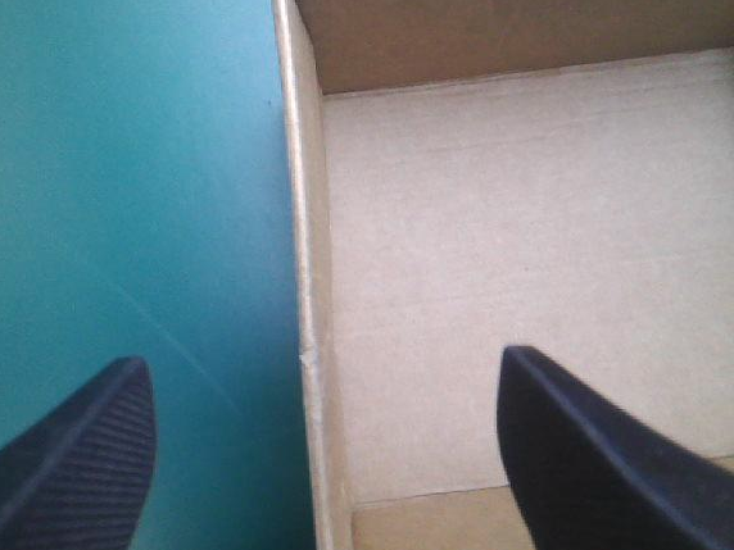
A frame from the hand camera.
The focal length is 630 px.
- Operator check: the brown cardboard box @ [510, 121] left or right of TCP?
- right
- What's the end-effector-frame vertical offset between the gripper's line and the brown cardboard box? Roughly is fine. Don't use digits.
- up two centimetres
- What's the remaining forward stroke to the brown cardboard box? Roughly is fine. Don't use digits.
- seventeen centimetres
